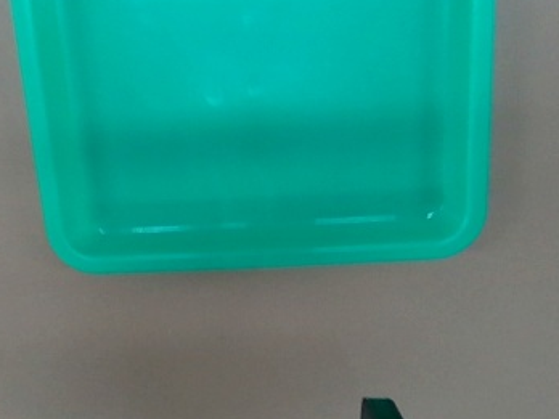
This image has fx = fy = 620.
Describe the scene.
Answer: An empty, shiny green tray with rounded corners lies on a plain grey-brown surface, with its far side cut off by the top of the photo. A small dark tip, probably part of the gripper, pokes in at the bottom edge.
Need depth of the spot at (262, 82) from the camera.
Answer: Roughly 18.3 inches.
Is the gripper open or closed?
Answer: Can't tell from this view.
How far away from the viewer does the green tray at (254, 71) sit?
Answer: Roughly 18.2 inches.
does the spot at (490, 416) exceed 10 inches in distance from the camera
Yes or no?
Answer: Yes.
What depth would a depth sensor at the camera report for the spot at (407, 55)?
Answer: Roughly 18.2 inches.
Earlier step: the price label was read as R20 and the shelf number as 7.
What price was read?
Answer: The price read was R20.
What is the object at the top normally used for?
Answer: It is normally used for holding or carrying things.
